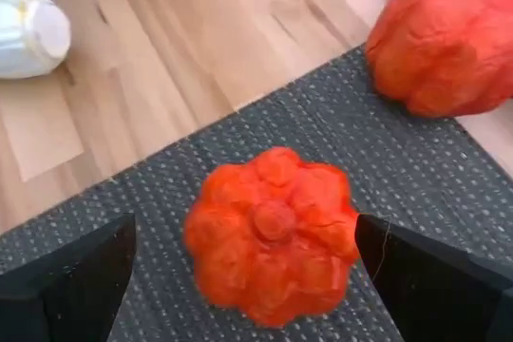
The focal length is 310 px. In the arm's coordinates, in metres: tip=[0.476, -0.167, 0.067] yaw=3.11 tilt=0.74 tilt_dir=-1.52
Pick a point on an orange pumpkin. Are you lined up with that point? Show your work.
Orange pumpkin: pixel (272, 233)
Spot straight below the gripper: (251, 230)
Offset right in the picture ~ 0.008 m
Offset up in the picture ~ -0.002 m
Picture right, in the arm's axes = (cos(yaw), sin(yaw)) = (cos(3.11), sin(3.11)) = (-1.000, 0.032)
Picture up, in the arm's axes = (-sin(yaw), cos(yaw)) = (-0.032, -1.000)
Move = offset right * picture right + offset up * picture up = 0.008 * (-1.000, 0.032) + (-0.002) * (-0.032, -1.000) = (-0.008, 0.002) m
New position = tip + move = (0.476, -0.167) + (-0.008, 0.002) = (0.468, -0.165) m
Length of the move = sqrt((-0.008)**2 + 0.002**2) = 0.008 m
Lined up (within 0.02 m)? 0.008 < 0.02, so yes
